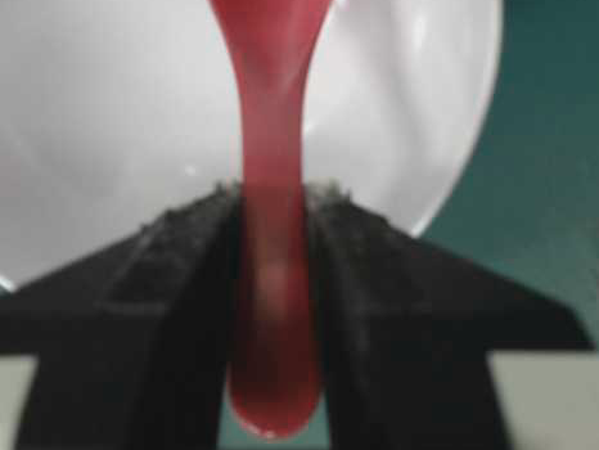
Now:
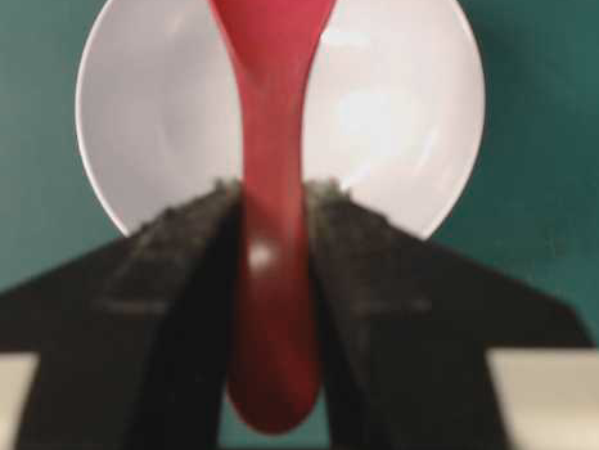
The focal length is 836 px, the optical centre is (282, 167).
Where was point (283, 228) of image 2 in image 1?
moved
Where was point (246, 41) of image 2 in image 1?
moved
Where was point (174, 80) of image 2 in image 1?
out of view
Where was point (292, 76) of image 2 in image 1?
moved
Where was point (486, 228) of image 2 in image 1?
[529, 100]
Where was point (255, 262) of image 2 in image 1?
moved
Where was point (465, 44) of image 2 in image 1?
out of view
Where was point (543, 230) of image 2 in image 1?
out of view
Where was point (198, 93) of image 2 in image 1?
out of view
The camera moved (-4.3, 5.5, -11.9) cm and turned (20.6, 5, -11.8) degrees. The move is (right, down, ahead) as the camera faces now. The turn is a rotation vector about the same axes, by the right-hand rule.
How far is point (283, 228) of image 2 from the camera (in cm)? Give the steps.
Same point in image 1: it moved, so can't triangulate
Depth by eye ≈ 15.5 cm
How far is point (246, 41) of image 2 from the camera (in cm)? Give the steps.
Same point in image 1: it moved, so can't triangulate
Depth by eye ≈ 16.5 cm
